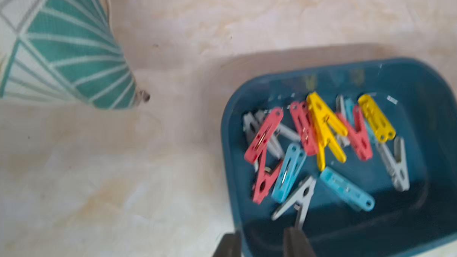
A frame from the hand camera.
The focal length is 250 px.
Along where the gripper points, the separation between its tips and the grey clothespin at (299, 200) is 12 cm.
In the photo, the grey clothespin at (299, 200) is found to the right of the gripper.
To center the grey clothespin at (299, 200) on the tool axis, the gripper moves 4 cm to the right and 11 cm down.
